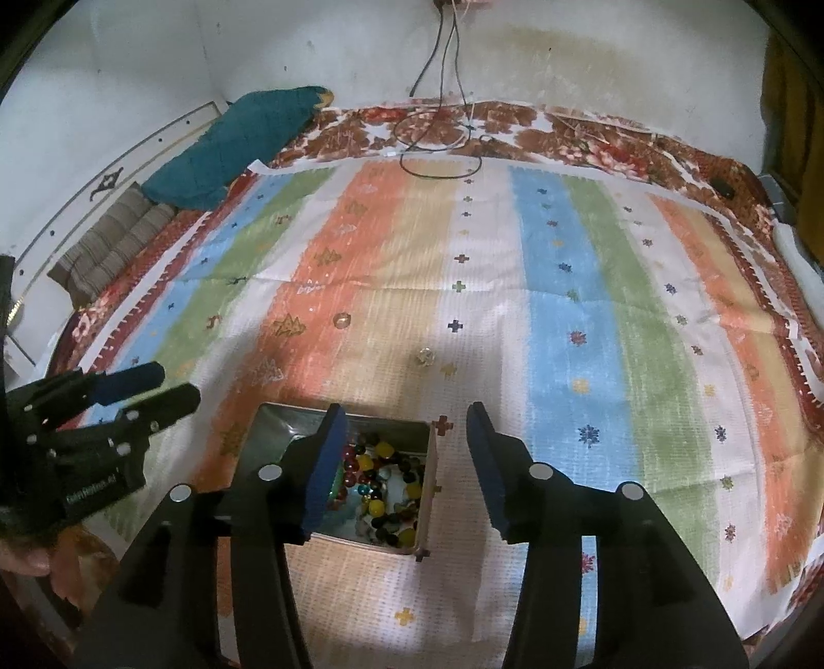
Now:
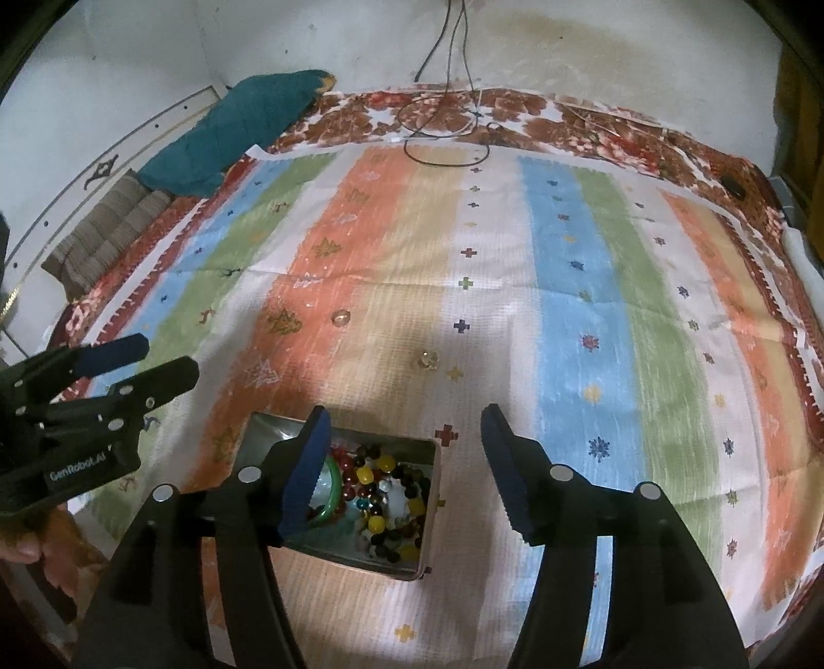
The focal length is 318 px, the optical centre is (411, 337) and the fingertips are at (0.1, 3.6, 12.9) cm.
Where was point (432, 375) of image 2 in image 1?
[428, 371]
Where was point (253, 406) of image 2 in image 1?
[259, 402]
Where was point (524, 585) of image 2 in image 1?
[520, 566]
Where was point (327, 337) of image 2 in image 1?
[329, 339]
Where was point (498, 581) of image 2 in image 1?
[494, 563]
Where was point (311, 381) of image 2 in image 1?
[315, 379]
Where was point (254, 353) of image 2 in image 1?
[260, 354]
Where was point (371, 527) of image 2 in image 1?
[371, 512]
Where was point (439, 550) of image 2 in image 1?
[436, 533]
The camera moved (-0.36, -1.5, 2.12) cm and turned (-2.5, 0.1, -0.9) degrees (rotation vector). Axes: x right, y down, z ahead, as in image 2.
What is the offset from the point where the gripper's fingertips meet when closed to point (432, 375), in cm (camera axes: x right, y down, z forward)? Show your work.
In image 1: (428, 371)
Lens distortion: small
Corrected for the turn = (428, 371) rotated by (2.5, -0.1, 0.9) degrees = (427, 357)
Parallax in y = 357 - 375 = -18 px
Pixels from centre = 357 - 337 = 20 px
Depth = (focal length × move down - pixels from centre × move ahead) / parallax = (318 × (-1.5) - 20 × 2.12) / (-18) = (-477 - 42.4) / (-18) = -519.4 / (-18) = 28.9 cm
Right of the camera = (x - centre x) × depth / focal length = (432 - 411) × 28.9 / 318 = 1.9 cm
Down from the camera = (y - centre y) × depth / focal length = (375 - 337) × 28.9 / 318 = 3.5 cm
Offset = (right, down, depth) - fingertips = (1.9, 3.5, 28.9) - (0.1, 3.6, 12.9) = (1.8, -0.1, 16.0) cm
Between the fingers? no
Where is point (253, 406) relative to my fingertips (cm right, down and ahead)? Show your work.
In image 1: (259, 402)
Lens distortion: large, but it has little effect on this depth
Corrected for the turn = (259, 402) rotated by (2.5, -0.1, 0.9) degrees = (259, 385)
Parallax in y = 385 - 406 = -21 px
Pixels from centre = 385 - 337 = 48 px
Depth = (focal length × move down - pixels from centre × move ahead) / parallax = (318 × (-1.5) - 48 × 2.12) / (-21) = (-477 - 101.76) / (-21) = -578.76 / (-21) = 27.6 cm
Right of the camera ≈ -15.3 cm
Down from the camera ≈ 6.7 cm
Offset = (right, down, depth) - fingertips = (-15.3, 6.7, 27.6) - (0.1, 3.6, 12.9) = (-15.4, 3.1, 14.7) cm
Between the fingers? no
